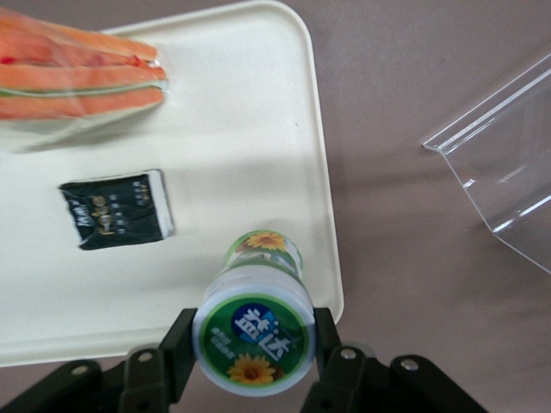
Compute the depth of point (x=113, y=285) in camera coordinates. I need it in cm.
Its depth is about 30.0cm.
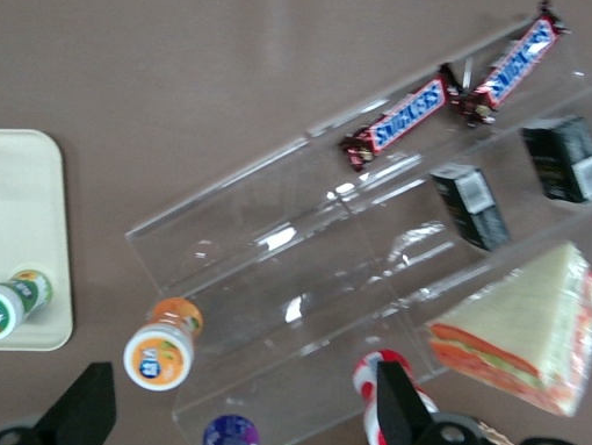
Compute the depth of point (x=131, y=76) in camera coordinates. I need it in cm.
Its depth is about 49.4cm.
